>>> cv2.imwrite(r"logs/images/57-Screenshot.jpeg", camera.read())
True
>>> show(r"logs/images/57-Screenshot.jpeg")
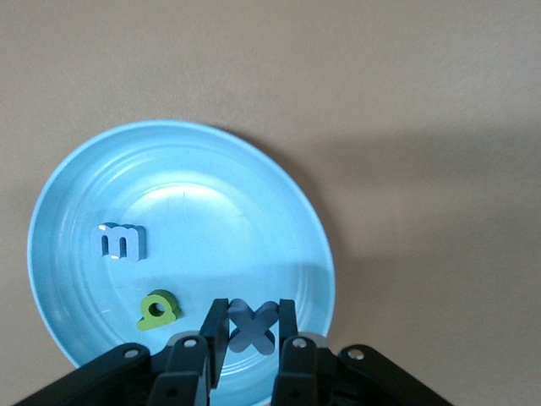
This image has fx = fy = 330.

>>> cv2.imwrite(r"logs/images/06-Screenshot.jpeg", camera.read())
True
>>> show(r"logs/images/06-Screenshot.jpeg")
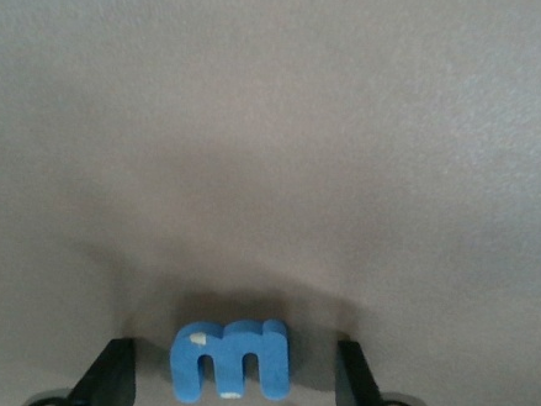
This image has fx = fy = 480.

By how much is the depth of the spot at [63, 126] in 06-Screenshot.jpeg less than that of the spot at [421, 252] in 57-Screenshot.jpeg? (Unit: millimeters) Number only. 73
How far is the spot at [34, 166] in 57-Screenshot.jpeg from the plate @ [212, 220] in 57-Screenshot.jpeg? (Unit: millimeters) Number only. 135
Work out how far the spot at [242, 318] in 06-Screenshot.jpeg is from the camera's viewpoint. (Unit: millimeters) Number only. 149
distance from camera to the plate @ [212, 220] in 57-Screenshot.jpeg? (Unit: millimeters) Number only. 215
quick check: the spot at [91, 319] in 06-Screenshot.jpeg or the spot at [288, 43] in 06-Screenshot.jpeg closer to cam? spot at [288, 43] in 06-Screenshot.jpeg
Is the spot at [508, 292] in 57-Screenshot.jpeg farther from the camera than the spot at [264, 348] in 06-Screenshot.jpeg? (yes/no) yes
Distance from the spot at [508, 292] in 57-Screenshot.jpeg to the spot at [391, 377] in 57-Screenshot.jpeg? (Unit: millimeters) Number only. 156
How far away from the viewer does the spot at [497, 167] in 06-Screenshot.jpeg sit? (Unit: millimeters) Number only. 137
